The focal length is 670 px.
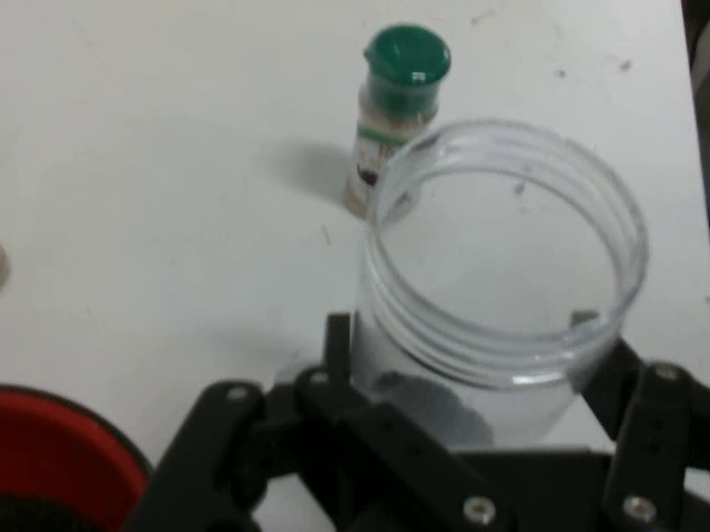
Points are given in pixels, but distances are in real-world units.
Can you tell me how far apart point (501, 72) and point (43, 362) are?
1.025ft

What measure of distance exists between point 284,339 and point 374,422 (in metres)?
0.21

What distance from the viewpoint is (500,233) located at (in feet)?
0.58

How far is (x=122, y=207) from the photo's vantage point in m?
0.35

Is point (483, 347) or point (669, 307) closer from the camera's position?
point (483, 347)

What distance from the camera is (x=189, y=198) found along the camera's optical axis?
359 millimetres

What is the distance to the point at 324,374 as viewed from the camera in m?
0.14

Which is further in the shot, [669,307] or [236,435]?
[669,307]

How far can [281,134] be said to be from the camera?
1.272 ft

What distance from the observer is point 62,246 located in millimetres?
338

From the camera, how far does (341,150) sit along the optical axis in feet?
1.26

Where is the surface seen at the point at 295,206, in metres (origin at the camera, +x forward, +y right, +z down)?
(0.362, -0.032, -0.032)

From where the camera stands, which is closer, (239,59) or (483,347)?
(483,347)

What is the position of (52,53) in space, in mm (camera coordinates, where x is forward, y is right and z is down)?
(407, -182, -127)

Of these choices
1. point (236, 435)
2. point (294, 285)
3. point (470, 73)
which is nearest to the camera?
point (236, 435)

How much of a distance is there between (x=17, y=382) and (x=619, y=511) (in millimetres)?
278

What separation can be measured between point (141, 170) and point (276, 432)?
26.7 centimetres

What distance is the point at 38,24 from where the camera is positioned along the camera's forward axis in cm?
42.0

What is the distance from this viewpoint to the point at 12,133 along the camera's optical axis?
37.3 centimetres

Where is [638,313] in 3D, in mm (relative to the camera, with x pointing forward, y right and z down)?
(344, 144, 25)

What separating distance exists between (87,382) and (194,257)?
0.256ft

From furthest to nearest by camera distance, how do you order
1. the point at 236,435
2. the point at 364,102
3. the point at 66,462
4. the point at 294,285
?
the point at 294,285, the point at 364,102, the point at 66,462, the point at 236,435

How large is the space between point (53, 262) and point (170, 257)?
0.06 meters
